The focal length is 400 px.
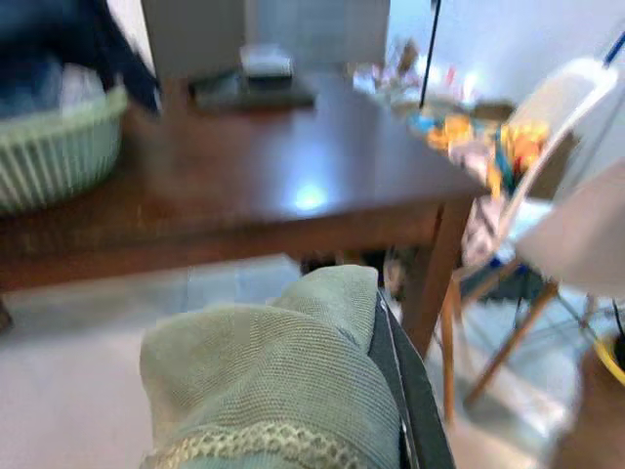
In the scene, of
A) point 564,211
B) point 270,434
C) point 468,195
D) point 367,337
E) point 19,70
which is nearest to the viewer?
point 270,434

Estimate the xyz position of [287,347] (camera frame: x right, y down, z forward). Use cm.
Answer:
(-0.6, 2.3, 7.8)

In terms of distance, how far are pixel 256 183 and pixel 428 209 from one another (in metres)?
0.208

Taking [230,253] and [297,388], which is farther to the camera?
[230,253]

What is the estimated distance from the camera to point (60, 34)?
1.206ft

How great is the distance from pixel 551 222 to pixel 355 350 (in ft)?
2.665

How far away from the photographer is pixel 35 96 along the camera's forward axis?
354 mm

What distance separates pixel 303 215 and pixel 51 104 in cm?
26.0

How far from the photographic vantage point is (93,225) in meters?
0.395

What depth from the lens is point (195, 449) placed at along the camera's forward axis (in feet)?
0.220

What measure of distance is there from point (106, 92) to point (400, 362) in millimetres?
445

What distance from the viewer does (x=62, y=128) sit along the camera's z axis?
358 millimetres

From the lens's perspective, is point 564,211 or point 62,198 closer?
point 62,198

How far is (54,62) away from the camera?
1.225 feet

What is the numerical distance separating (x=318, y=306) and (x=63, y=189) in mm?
418

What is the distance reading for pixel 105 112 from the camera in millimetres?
396

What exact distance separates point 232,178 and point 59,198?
18.8 centimetres

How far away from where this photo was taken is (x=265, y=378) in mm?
72

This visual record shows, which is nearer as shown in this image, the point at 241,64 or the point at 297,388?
the point at 297,388

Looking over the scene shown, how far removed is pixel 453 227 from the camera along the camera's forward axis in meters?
0.494

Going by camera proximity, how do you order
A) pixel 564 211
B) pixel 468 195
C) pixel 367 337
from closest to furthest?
1. pixel 367 337
2. pixel 468 195
3. pixel 564 211

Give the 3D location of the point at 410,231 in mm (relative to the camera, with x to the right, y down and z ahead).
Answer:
(114, -1, 481)

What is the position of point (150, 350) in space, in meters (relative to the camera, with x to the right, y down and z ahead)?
(-0.047, 0.034, 0.114)
